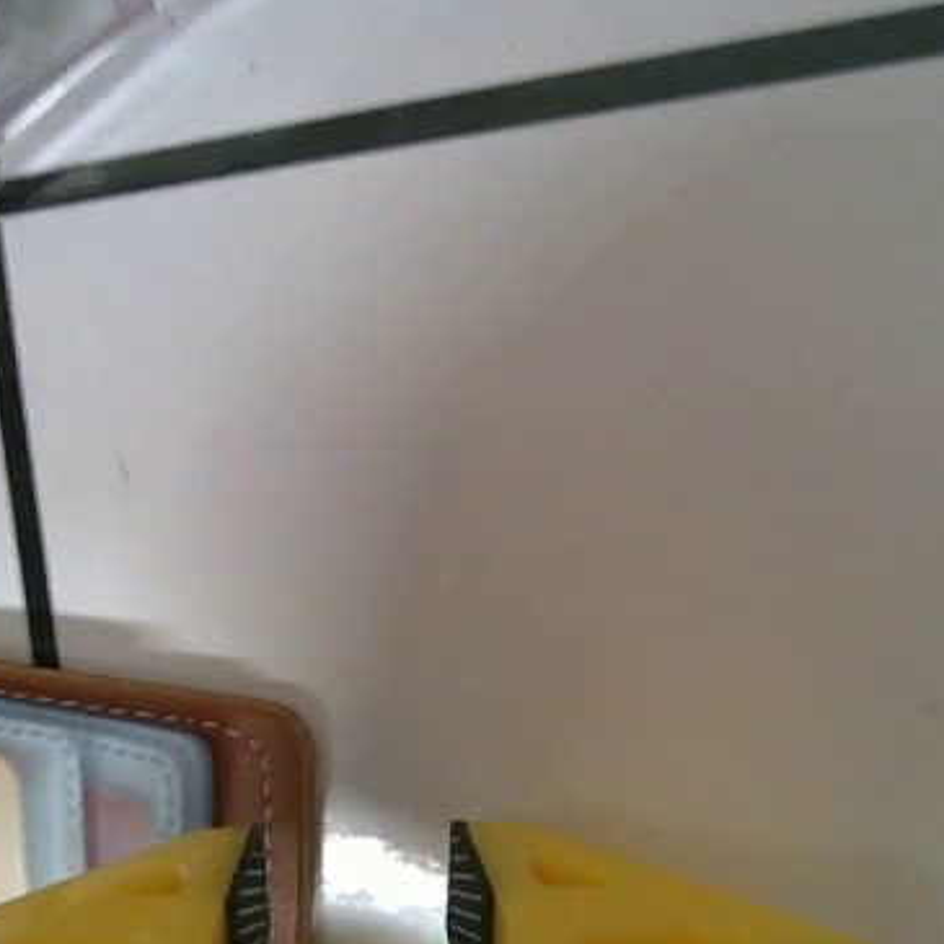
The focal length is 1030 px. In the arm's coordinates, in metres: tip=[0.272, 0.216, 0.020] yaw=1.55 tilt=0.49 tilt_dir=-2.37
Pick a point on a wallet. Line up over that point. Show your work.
Wallet: at (166, 761)
Where the gripper would land: (398, 825)
Gap right in the picture ≈ -0.024 m
Gap up in the picture ≈ 0.005 m
Picture right, in the arm's axes = (cos(yaw), sin(yaw)) = (cos(1.55), sin(1.55)) = (0.021, 1.000)
Picture up, in the arm's axes = (-sin(yaw), cos(yaw)) = (-1.000, 0.021)
Move = gap right * picture right + gap up * picture up = -0.024 * (0.021, 1.000) + 0.005 * (-1.000, 0.021) = (-0.006, -0.024) m
Target = tip + move = (0.272, 0.216) + (-0.006, -0.024) = (0.266, 0.192) m
Length of the move = sqrt((-0.006)^2 + (-0.024)^2) = 0.025 m
Lined up before moving (within 0.02 m)? 0.025 >= 0.02, so no
